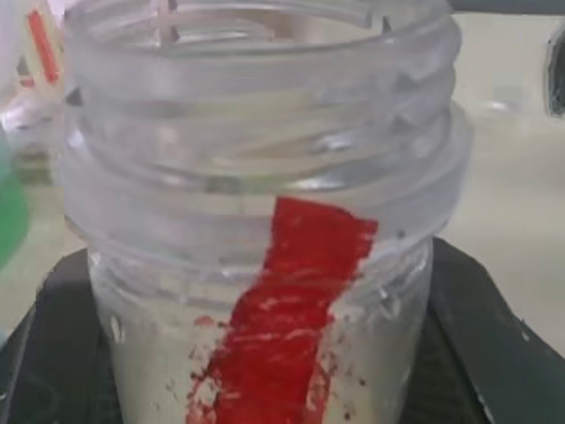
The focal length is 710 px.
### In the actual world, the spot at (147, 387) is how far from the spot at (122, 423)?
0.7 cm

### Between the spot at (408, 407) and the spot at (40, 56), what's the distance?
64.4 cm

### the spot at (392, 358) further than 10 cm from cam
no

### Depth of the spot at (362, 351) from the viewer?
6.5 cm

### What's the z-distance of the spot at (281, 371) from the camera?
6.2 cm

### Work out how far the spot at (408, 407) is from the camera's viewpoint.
7.5 cm

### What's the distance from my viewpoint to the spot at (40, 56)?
64.6 cm

